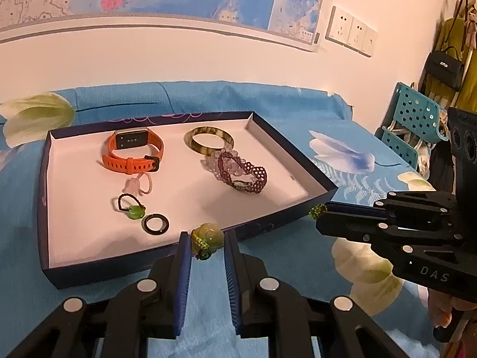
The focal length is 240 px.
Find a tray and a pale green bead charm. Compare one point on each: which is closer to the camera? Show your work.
Tray: at (109, 270), depth ≈ 15.4 cm
Pale green bead charm: at (208, 236), depth ≈ 12.3 cm
Comparison: 12.3 < 15.4
Closer: pale green bead charm
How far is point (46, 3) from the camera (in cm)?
21.1
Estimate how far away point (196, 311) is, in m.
0.16
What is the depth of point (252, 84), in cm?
44.9
